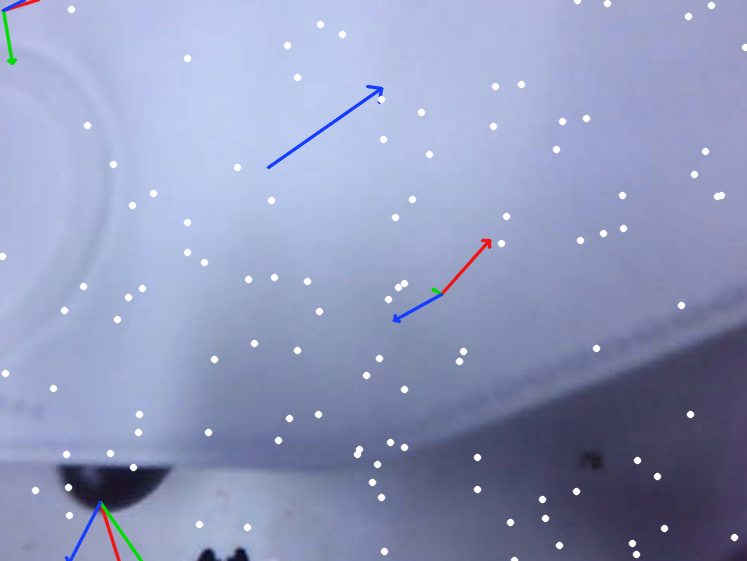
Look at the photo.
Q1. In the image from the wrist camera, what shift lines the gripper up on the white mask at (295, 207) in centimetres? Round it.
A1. right 1; up 3

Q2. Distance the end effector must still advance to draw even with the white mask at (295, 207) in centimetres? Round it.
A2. 4

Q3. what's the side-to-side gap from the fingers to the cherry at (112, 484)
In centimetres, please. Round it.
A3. left 2

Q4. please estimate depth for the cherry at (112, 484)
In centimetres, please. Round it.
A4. 11

